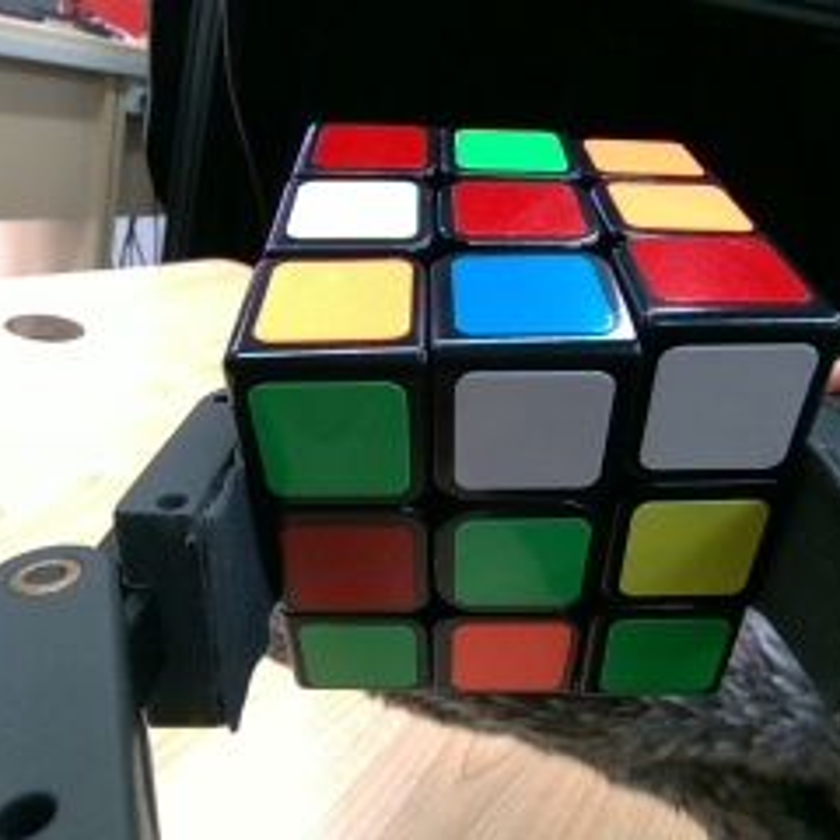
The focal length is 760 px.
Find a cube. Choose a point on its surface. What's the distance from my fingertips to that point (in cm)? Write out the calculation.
Where the fingertips would meet: at (490, 470), depth ≈ 11.4 cm
Cube: at (530, 421), depth ≈ 7.6 cm
Ahead = object depth - fingertip depth = 7.6 - 11.4 = -3.8 cm
Right of the fingertips ≈ 0.1 cm
Down from the fingertips ≈ -0.7 cm
Straight-line distance = √(ahead² + right² + down²) = √((-3.8)² + 0.1² + (-0.7)²) = 3.9 cm
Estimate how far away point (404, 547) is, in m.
0.09
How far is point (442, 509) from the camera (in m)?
0.08
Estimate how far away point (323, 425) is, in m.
0.08
